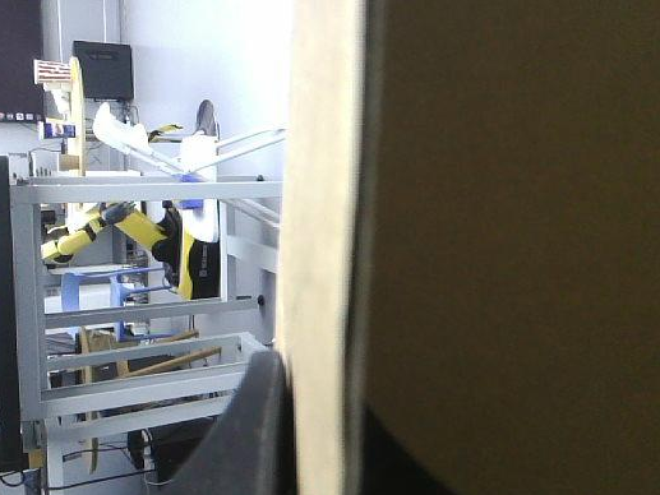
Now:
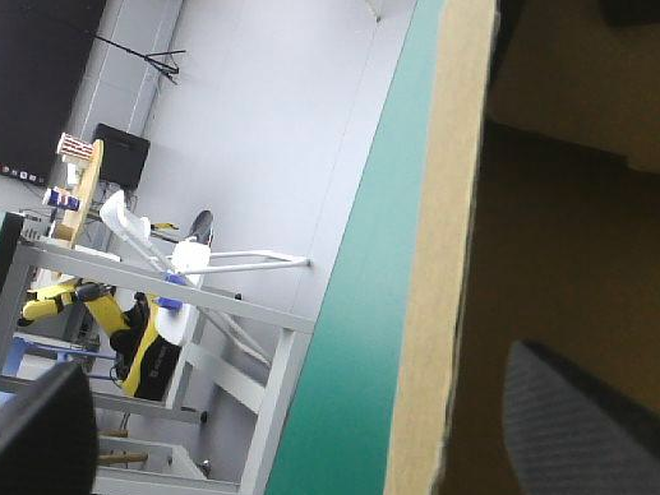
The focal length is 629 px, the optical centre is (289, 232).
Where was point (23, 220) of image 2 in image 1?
[9, 160]
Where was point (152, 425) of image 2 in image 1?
[216, 320]
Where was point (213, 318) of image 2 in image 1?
[241, 206]
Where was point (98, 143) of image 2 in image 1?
[73, 61]
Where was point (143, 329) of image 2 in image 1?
[180, 235]
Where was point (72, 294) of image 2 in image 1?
[99, 219]
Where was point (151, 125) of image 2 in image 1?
[126, 28]
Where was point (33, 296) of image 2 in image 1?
[65, 231]
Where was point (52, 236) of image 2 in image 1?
[61, 169]
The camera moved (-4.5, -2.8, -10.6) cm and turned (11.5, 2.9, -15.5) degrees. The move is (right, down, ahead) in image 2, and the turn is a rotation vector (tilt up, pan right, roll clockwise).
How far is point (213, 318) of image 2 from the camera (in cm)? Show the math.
In image 1: (241, 206)
Lens distortion: small
Without the rotation = (241, 206) rotated by (-11.5, -2.9, 15.5) degrees = (200, 315)
Parallax in x = 200 - 213 = -13 px
Pixels from centre = 200 - 289 = -89 px
Depth = (focal length * move right - pixels from centre * move ahead) / parallax = (629 * (-4.5) - (-89) * (-10.6)) / (-13) = (-2830.5 - 943.4) / (-13) = -3773.9 / (-13) = 290.3 cm
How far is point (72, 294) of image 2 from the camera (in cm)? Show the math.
In image 1: (99, 219)
Lens distortion: small
Without the rotation = (99, 219) rotated by (-11.5, -2.9, 15.5) degrees = (56, 289)
Parallax in x = 56 - 72 = -16 px
Pixels from centre = 56 - 289 = -233 px
Depth = (focal length * move right - pixels from centre * move ahead) / parallax = (629 * (-4.5) - (-233) * (-10.6)) / (-16) = (-2830.5 - 2469.8) / (-16) = -5300.3 / (-16) = 331.3 cm
